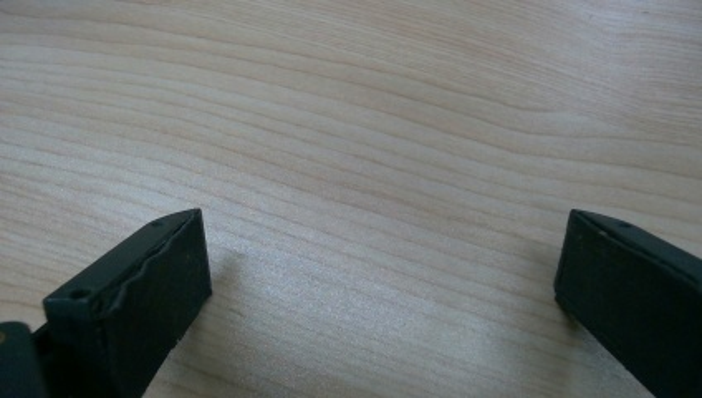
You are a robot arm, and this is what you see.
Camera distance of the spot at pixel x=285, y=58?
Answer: 13.2 centimeters
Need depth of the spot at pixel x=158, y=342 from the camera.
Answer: 6.6 centimeters
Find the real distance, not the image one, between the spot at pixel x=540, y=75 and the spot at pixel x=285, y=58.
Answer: 9.2 centimeters
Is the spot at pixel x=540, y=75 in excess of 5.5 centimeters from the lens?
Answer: yes
